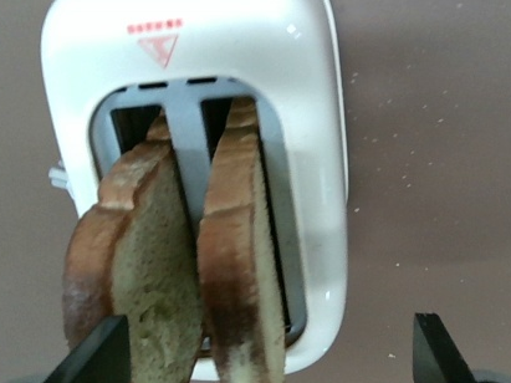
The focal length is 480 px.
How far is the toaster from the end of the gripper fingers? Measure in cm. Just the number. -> 12.0
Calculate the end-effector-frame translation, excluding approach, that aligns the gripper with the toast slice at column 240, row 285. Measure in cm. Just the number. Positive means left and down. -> (1.0, -1.5)
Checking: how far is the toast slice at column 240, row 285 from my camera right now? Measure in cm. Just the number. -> 15.9
